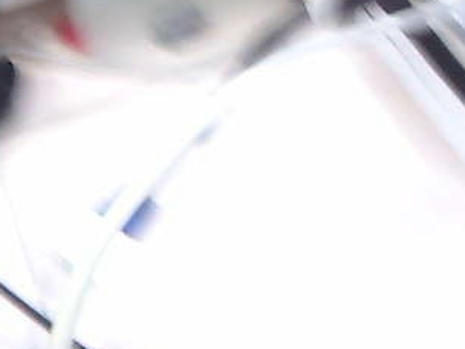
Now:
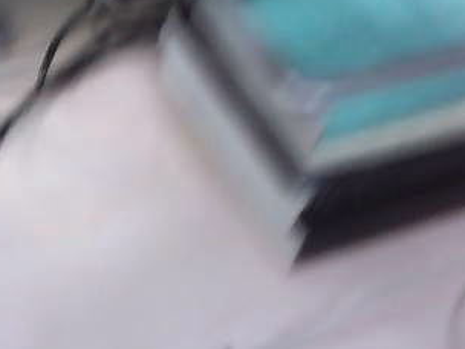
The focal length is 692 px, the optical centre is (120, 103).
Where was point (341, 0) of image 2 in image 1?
out of view
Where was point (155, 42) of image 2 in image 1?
hidden
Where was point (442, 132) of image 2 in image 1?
out of view
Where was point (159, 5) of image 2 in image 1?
out of view
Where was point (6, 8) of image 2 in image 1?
out of view
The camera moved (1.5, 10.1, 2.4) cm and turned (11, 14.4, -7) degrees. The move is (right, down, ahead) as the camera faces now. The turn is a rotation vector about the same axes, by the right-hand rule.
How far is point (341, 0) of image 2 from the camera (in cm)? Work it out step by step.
Same point in image 1: out of view, so can't triangulate
Estimated depth ≈ 53.7 cm
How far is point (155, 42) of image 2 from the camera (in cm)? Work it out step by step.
Same point in image 1: hidden, so can't triangulate
Estimated depth ≈ 62.6 cm
